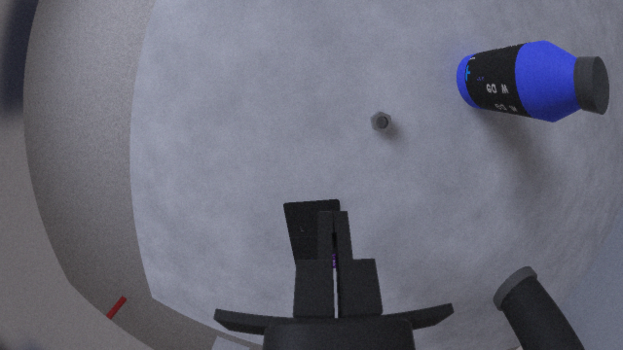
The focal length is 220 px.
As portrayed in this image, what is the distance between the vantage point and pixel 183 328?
1875 mm

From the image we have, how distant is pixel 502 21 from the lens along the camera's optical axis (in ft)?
0.423

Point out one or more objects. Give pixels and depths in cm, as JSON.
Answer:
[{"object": "bottle", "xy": [529, 83], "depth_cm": 7.6}, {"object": "card", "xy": [307, 226], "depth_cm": 21.8}, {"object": "nut", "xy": [385, 126], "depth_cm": 17.4}]

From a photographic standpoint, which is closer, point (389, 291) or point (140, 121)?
point (140, 121)

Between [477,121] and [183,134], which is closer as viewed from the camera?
[477,121]

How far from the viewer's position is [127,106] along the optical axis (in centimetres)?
107.1

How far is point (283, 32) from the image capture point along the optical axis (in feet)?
0.528

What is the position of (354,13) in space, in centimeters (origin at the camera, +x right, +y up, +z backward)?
(3.6, 13.5, -15.0)

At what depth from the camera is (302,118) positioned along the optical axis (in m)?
0.185

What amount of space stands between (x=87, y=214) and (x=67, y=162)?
1.900 feet

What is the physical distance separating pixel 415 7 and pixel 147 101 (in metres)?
0.280

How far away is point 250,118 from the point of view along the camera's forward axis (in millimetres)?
188

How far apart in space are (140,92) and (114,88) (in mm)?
1524

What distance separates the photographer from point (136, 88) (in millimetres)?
184

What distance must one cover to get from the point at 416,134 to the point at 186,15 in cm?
24.8

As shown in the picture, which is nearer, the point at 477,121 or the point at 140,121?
the point at 477,121

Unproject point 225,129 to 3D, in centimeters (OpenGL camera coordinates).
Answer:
(-7.9, 4.2, -19.3)

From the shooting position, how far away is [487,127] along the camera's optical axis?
6.66 inches
